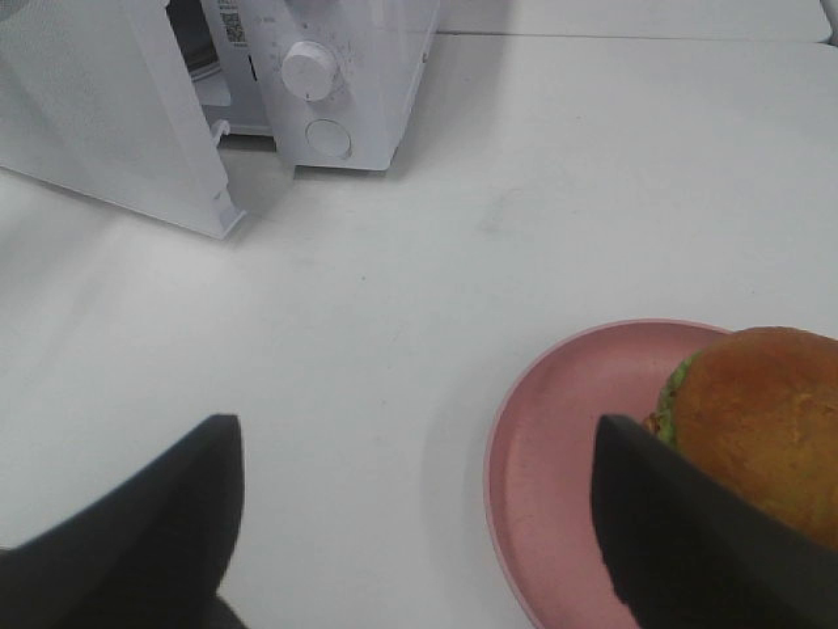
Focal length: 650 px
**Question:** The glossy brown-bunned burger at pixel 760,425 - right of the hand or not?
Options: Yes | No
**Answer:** Yes

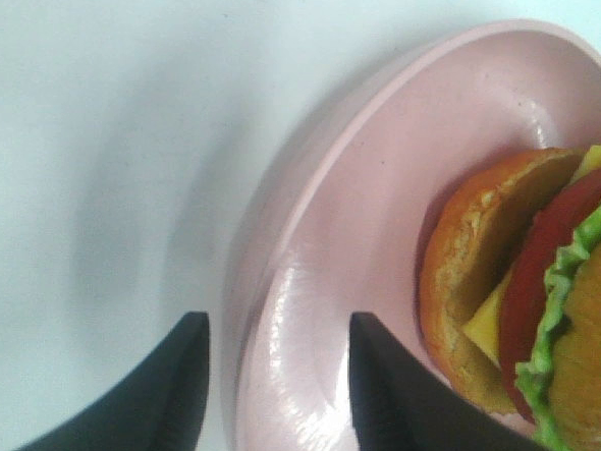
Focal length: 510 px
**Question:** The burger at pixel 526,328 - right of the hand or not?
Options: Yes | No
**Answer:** Yes

